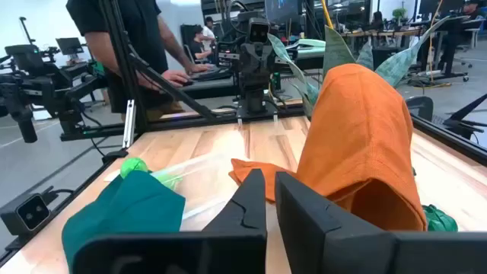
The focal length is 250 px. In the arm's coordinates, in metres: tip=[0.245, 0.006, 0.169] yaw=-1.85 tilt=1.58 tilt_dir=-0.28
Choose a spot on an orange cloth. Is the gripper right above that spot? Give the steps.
Orange cloth: at (354, 167)
Going straight down, the gripper lands: below the picture
Offset right in the picture ≈ 0.062 m
Offset up in the picture ≈ 0.054 m
Picture right, in the arm's axes = (cos(yaw), sin(yaw)) = (cos(-1.85), sin(-1.85)) = (-0.276, -0.961)
Picture up, in the arm's axes = (-sin(yaw), cos(yaw)) = (0.961, -0.276)
Move = offset right × picture right + offset up × picture up = 0.062 × (-0.276, -0.961) + 0.054 × (0.961, -0.276) = (0.035, -0.074) m
Goal = tip + move = (0.245, 0.006) + (0.035, -0.074) = (0.280, -0.068) m
Distance to move = √(0.035² + (-0.074)²) = 0.082 m
Lined up (within 0.02 m)? 0.082 ≥ 0.02, so no
